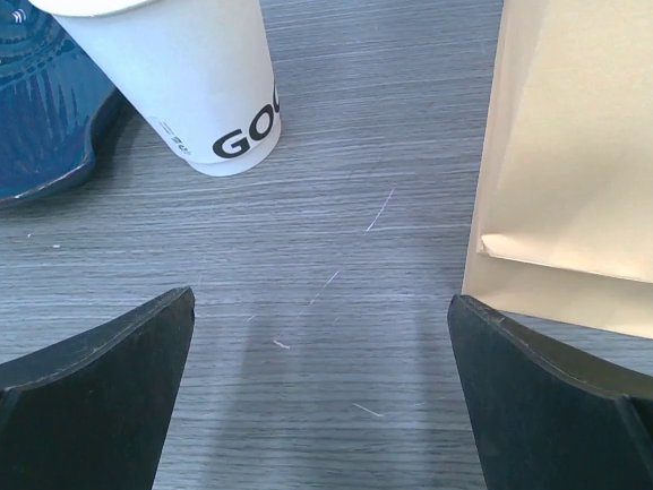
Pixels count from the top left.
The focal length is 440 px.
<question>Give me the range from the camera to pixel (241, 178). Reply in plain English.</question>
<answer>The camera's distance to pixel (241, 178) comes out to 24.6 cm.</answer>
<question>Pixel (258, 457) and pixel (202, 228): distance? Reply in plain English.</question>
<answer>The 3D distance between pixel (258, 457) and pixel (202, 228) comes to 11.8 cm.</answer>
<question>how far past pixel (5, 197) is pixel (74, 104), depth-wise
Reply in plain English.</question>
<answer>With pixel (5, 197) set to zero depth, pixel (74, 104) sits at 5.7 cm.</answer>
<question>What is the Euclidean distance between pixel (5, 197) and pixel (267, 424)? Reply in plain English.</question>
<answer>Going straight from pixel (5, 197) to pixel (267, 424) covers 17.6 cm.</answer>
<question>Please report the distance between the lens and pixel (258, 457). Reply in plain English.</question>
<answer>Measured from the camera, pixel (258, 457) is 17.6 cm away.</answer>
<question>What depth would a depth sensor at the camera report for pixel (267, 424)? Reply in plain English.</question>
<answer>The camera depth at pixel (267, 424) is 18.2 cm.</answer>
